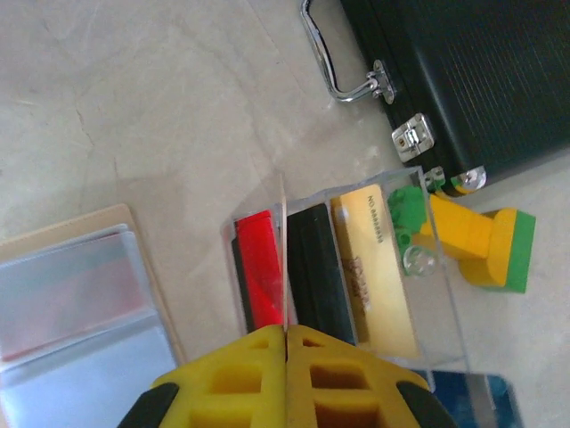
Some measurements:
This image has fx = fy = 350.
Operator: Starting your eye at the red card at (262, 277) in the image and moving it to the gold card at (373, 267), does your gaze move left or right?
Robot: Right.
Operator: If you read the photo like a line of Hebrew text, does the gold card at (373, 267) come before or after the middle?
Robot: Before.
